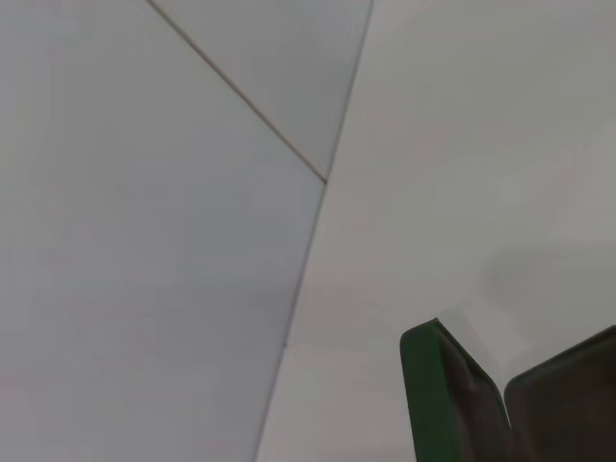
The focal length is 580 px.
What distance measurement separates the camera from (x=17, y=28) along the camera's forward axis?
27.8cm

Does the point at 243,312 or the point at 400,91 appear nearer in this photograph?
the point at 243,312

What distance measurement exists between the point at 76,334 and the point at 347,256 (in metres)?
0.20

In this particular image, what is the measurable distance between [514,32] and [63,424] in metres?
0.40

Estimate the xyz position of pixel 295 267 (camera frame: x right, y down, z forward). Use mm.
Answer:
(-5, 24, 430)

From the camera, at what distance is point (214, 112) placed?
378 mm

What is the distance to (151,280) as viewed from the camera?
323mm

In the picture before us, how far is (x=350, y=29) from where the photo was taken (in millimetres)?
527

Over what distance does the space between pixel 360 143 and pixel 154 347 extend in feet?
0.82

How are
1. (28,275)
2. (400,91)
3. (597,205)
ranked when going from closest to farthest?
(28,275) < (597,205) < (400,91)

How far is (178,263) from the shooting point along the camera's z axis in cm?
34.0

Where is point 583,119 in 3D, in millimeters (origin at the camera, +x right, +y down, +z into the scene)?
(175, -71, 368)

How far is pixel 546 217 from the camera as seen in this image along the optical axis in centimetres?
34.8

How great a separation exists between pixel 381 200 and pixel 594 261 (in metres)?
0.16

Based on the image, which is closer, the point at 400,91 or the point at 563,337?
the point at 563,337

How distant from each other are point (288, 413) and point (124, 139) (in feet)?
0.66

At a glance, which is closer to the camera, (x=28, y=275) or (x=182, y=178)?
(x=28, y=275)

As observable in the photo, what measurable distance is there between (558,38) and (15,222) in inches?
14.53

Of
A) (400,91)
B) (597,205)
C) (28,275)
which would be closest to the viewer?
(28,275)

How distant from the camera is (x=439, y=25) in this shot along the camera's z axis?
1.657 ft

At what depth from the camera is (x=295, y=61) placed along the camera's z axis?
0.46m

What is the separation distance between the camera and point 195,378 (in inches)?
13.49

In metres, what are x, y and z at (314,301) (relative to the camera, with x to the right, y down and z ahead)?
(0.009, 0.049, 0.423)
